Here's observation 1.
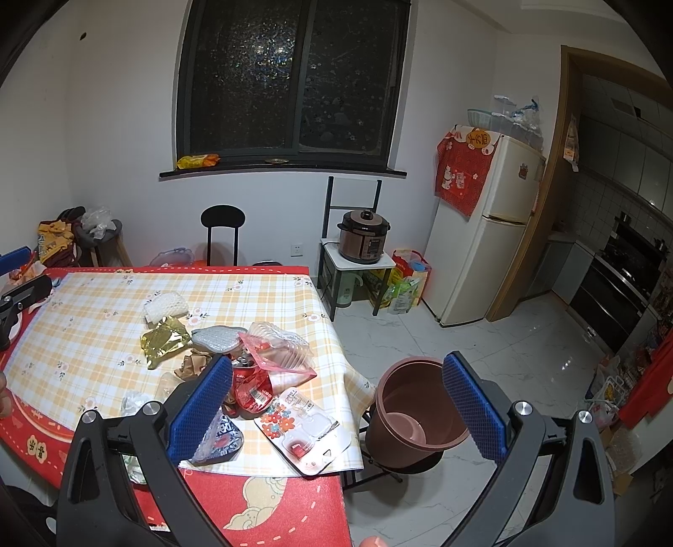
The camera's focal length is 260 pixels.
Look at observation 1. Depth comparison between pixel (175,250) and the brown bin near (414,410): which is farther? Pixel (175,250), it's more distant.
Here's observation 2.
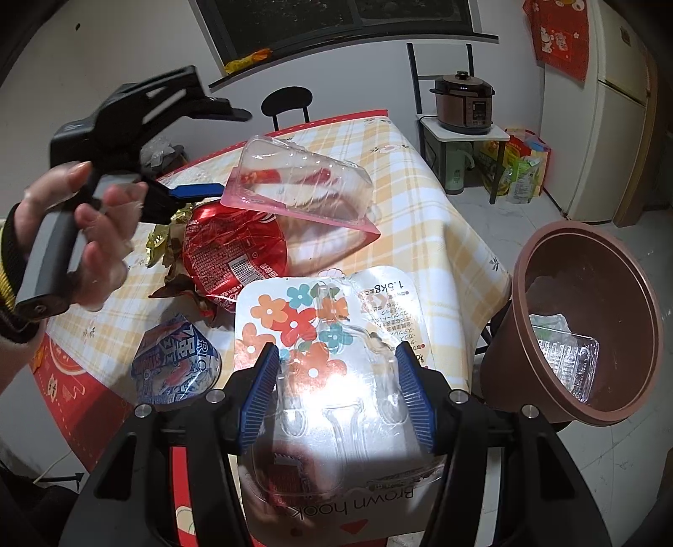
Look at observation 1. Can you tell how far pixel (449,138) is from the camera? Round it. The camera is 5 feet from pixel (449,138).
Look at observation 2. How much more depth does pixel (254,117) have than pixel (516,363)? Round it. The gap is 3 feet.
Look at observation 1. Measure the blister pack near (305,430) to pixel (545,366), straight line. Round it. 7 feet
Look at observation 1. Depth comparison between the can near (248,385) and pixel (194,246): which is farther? I'd go with pixel (194,246).
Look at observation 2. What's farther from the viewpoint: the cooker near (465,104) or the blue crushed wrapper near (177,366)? The cooker is deeper.
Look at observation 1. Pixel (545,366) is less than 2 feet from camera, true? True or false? False
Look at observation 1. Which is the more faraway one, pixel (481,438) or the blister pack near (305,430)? the blister pack near (305,430)
